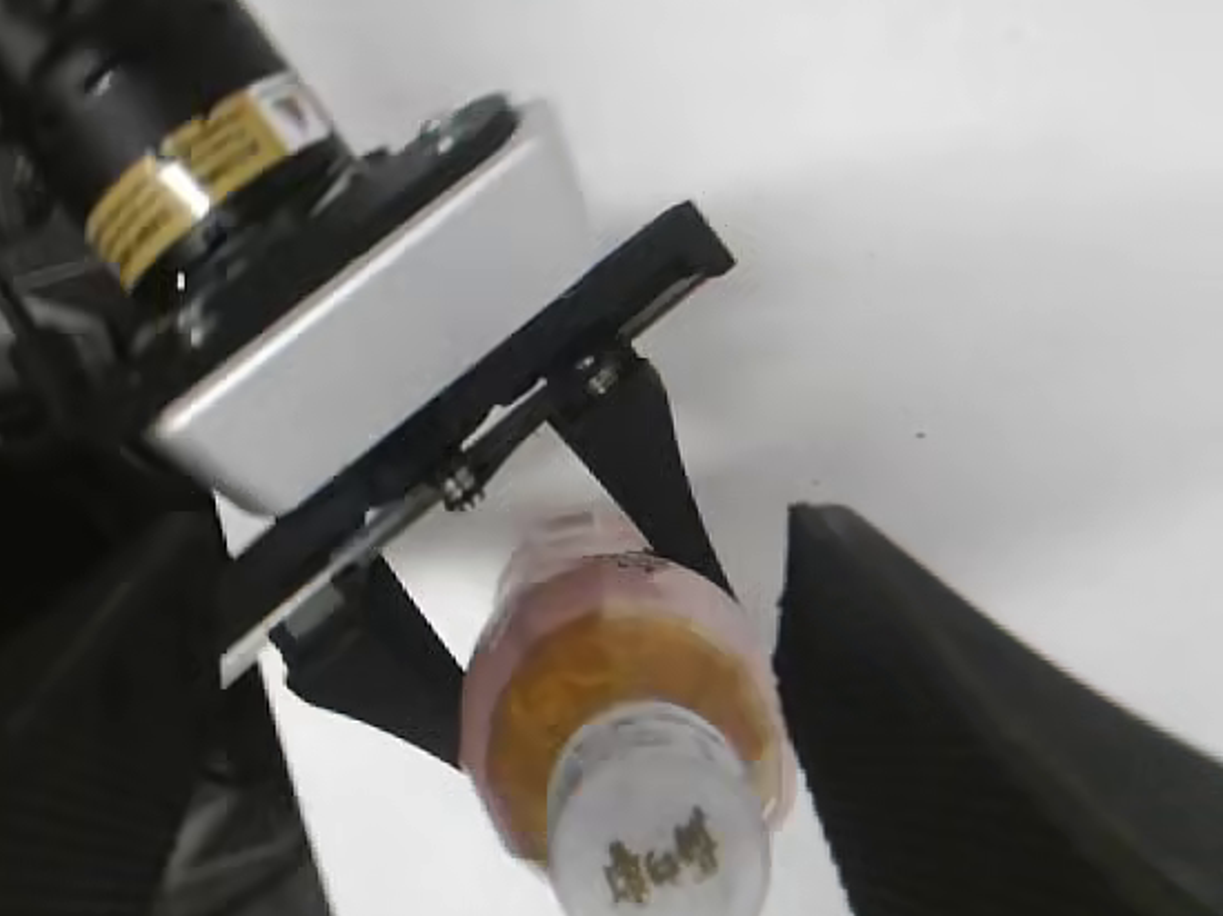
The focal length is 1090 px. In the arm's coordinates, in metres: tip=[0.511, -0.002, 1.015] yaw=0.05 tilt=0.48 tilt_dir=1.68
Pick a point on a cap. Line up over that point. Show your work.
Cap: at (663, 843)
Going straight down, the gripper lands at: (513, 477)
Offset right in the picture ≈ 0.020 m
Offset up in the picture ≈ -0.037 m
Picture right, in the arm's axes = (cos(yaw), sin(yaw)) = (cos(0.05), sin(0.05)) = (0.999, 0.050)
Picture up, in the arm's axes = (-sin(yaw), cos(yaw)) = (-0.050, 0.999)
Move = offset right × picture right + offset up × picture up = 0.020 × (0.999, 0.050) + (-0.037) × (-0.050, 0.999) = (0.022, -0.036) m
Target = tip + move = (0.511, -0.002) + (0.022, -0.036) = (0.533, -0.038) m
Length of the move = √(0.022² + (-0.036)²) = 0.042 m
Lined up to begin with (within 0.02 m)? 0.042 ≥ 0.02, so no
